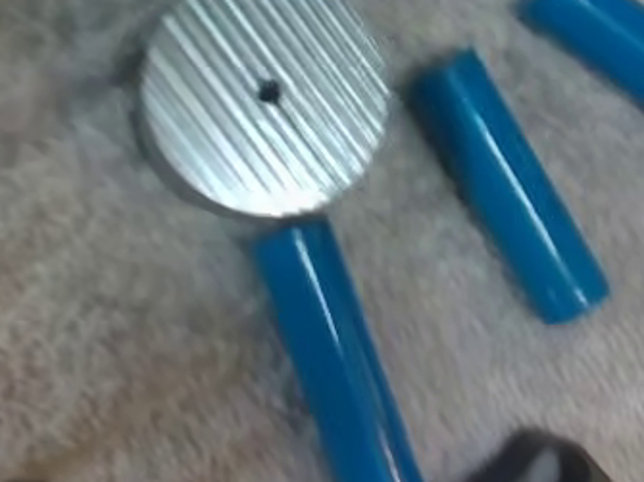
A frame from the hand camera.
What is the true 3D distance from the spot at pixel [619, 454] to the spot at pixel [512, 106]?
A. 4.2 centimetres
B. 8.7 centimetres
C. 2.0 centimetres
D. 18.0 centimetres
B
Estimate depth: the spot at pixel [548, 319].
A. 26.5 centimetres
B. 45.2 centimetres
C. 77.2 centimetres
A
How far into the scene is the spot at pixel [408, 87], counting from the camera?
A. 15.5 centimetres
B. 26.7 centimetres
B
